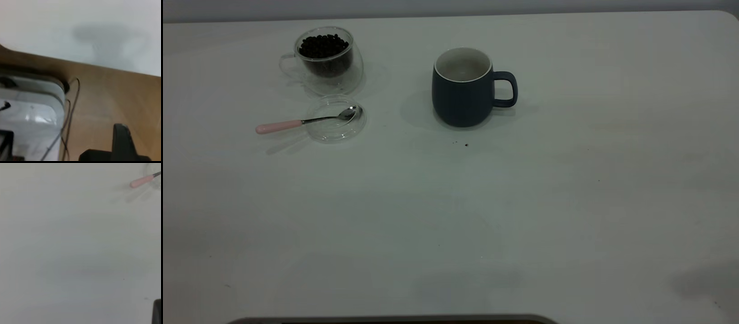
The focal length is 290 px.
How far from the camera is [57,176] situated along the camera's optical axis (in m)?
0.601

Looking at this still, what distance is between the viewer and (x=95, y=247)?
20.54 inches

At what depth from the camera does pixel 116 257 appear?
0.511m

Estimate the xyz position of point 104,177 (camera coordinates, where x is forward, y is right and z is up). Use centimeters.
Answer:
(59.3, 5.0, 13.5)

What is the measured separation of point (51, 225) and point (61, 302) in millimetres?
150

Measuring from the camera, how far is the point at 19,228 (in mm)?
549

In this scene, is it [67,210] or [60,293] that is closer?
[60,293]

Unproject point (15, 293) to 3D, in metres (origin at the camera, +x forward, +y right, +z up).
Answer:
(0.491, -0.110, -0.086)

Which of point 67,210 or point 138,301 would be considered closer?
point 138,301

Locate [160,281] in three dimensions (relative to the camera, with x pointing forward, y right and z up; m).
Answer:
(0.486, 0.138, -0.066)

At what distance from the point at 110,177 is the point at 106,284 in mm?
231

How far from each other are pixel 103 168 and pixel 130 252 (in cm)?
20.1

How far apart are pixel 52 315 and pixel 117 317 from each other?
108 mm

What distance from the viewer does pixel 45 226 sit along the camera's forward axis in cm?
54.8

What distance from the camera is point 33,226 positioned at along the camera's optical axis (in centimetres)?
54.9

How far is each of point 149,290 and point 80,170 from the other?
28.8cm

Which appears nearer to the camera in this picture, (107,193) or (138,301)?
(138,301)

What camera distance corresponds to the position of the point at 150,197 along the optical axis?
1.851 ft

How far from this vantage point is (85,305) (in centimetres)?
47.6

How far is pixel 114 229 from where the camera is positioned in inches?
21.15

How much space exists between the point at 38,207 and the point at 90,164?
0.146 m
